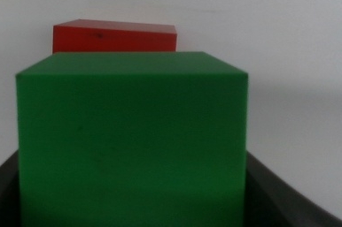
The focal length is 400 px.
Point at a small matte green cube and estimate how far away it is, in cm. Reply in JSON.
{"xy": [132, 135], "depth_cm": 9.2}
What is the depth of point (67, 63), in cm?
11.6
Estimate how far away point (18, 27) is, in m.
0.213
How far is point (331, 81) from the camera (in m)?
0.205
